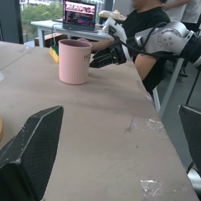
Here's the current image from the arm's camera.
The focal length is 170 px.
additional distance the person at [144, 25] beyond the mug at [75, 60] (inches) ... 19.5
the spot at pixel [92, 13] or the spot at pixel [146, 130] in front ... spot at pixel [146, 130]
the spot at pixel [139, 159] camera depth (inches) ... 9.1
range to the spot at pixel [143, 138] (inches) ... 10.6
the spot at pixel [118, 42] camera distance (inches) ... 15.9
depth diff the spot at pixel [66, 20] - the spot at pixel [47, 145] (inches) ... 52.4
